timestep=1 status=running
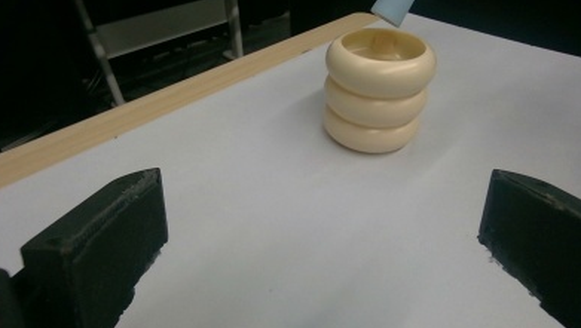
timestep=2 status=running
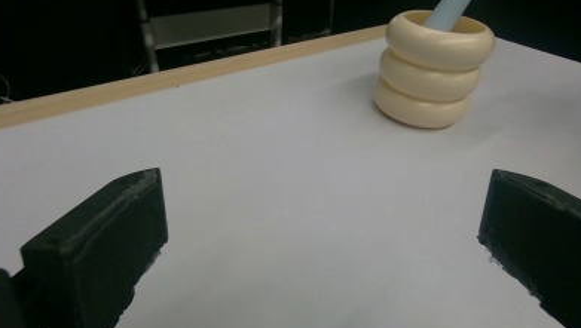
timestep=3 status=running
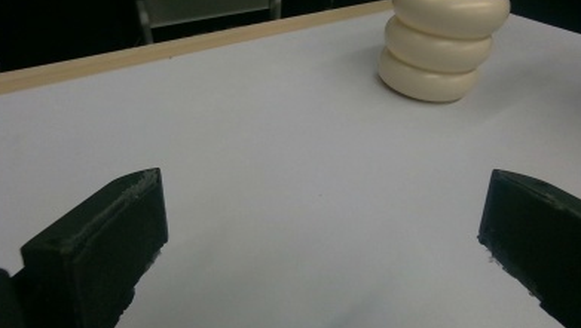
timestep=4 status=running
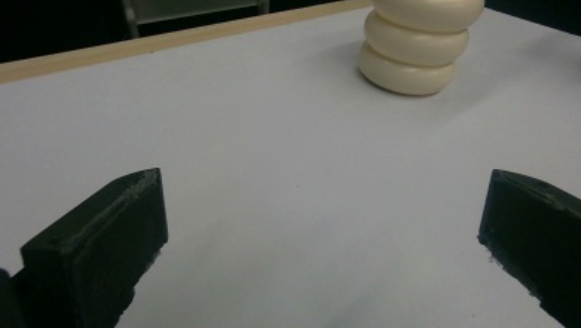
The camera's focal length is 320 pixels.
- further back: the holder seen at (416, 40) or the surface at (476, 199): the holder seen at (416, 40)
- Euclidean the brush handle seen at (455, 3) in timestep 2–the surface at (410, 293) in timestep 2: 10.8 inches
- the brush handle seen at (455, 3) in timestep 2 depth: 12.1 inches
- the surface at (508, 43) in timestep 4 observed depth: 18.3 inches
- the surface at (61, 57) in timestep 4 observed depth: 15.0 inches
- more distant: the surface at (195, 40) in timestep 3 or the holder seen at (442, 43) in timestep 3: the surface at (195, 40) in timestep 3
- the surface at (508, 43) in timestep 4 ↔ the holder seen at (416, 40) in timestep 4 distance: 11.0 inches
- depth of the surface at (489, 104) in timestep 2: 15.7 inches
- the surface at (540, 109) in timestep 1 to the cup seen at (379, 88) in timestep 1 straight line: 10.3 inches
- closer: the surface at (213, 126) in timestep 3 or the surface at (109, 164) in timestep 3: the surface at (109, 164) in timestep 3
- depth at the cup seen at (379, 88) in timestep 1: 10.9 inches
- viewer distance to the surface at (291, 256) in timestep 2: 8.4 inches
